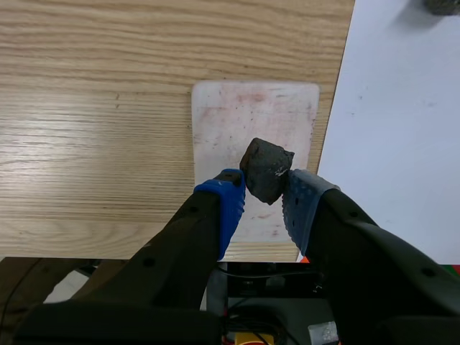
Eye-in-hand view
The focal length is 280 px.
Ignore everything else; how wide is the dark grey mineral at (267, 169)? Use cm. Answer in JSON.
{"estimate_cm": 2.5}
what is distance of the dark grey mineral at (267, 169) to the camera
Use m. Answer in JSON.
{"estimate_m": 0.132}
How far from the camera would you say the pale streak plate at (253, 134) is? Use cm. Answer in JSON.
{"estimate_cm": 14.2}
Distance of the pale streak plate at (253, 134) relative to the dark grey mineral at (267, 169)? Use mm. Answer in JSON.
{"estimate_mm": 21}
